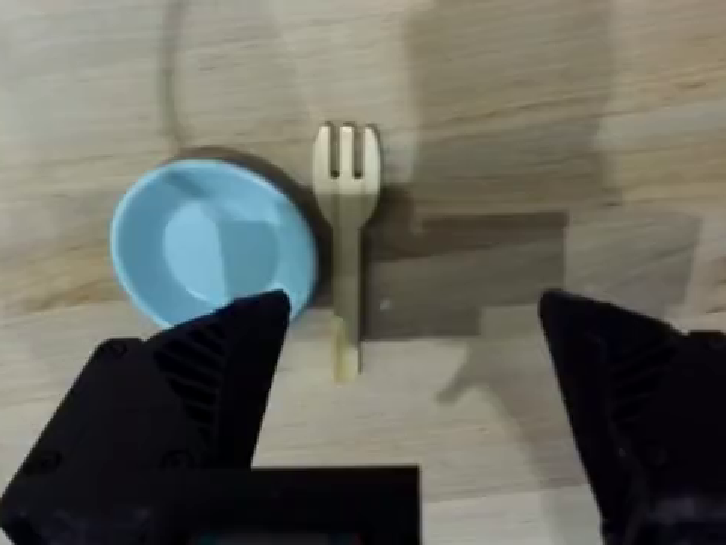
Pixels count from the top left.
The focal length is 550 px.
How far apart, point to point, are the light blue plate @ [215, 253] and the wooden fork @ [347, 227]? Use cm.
5.3 cm
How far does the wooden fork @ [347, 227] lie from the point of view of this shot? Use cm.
21.4 cm
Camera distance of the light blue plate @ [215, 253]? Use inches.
8.8 in
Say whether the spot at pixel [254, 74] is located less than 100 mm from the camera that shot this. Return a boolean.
false
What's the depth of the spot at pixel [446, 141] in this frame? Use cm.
20.2 cm
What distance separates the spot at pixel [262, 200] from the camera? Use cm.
21.1 cm
